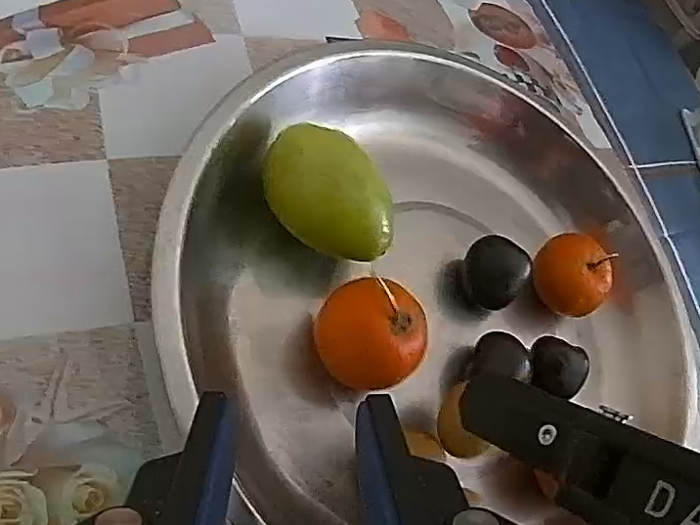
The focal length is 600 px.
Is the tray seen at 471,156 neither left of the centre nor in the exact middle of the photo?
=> yes
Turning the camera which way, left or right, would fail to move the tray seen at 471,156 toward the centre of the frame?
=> left
